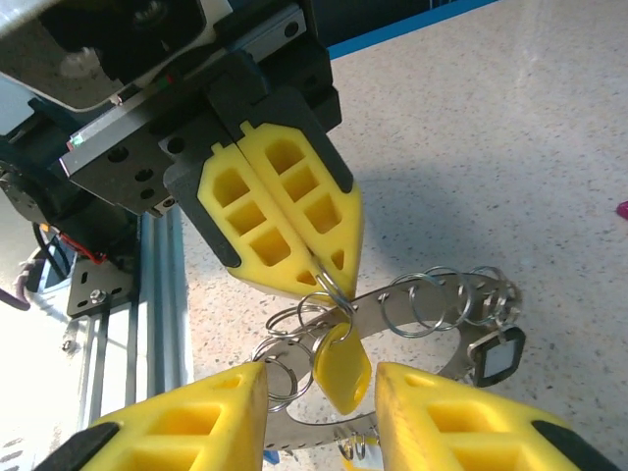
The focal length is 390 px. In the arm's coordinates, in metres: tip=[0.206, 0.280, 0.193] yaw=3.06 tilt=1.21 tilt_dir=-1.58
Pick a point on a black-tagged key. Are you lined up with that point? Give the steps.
Black-tagged key: at (496, 353)
Where the gripper would land, going straight down: below the image
Error right in the image ≈ 0.058 m
Error up in the image ≈ 0.031 m
Image right, in the arm's axes = (cos(yaw), sin(yaw)) = (cos(3.06), sin(3.06)) = (-0.997, 0.082)
Image up, in the arm's axes = (-sin(yaw), cos(yaw)) = (-0.082, -0.997)
Move = error right · image right + error up · image up = 0.058 · (-0.997, 0.082) + 0.031 · (-0.082, -0.997) = (-0.060, -0.026) m
Goal = tip + move = (0.206, 0.280) + (-0.060, -0.026) = (0.146, 0.254) m
Length of the move = √((-0.060)² + (-0.026)²) = 0.065 m
Lined up (within 0.02 m)? 0.065 ≥ 0.02, so no
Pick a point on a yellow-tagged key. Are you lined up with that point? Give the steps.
Yellow-tagged key: at (340, 372)
Where the gripper would land, going straight down: below the image
Error right in the image ≈ 0.001 m
Error up in the image ≈ 0.017 m
Image right, in the arm's axes = (cos(yaw), sin(yaw)) = (cos(3.06), sin(3.06)) = (-0.997, 0.082)
Image up, in the arm's axes = (-sin(yaw), cos(yaw)) = (-0.082, -0.997)
Move = error right · image right + error up · image up = 0.001 · (-0.997, 0.082) + 0.017 · (-0.082, -0.997) = (-0.002, -0.017) m
Goal = tip + move = (0.206, 0.280) + (-0.002, -0.017) = (0.204, 0.263) m
Length of the move = √((-0.002)² + (-0.017)²) = 0.017 m
Lined up (within 0.02 m)? 0.017 < 0.02, so yes
